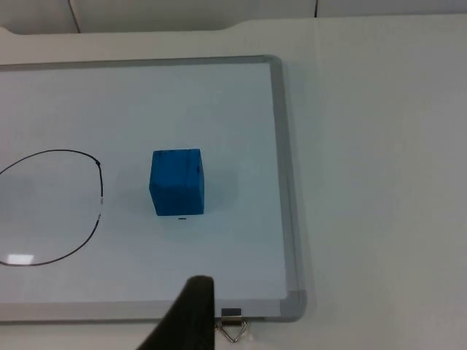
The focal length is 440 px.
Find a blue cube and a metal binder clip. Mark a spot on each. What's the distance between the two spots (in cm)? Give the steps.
Blue cube: at (177, 176), depth ≈ 42.8 cm
Metal binder clip: at (230, 319), depth ≈ 39.0 cm
Gap in the image plane ≈ 13.6 cm
Depth gap = 42.8 − 39.0 = 3.8 cm
Distance = √(gap in the image plane² + depth gap²) = √(13.6² + 3.8²) = 14.1 cm
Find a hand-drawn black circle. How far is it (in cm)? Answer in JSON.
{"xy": [49, 151], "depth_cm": 53.6}
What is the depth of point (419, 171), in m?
0.489
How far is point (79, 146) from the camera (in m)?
0.538
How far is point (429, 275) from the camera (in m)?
0.410
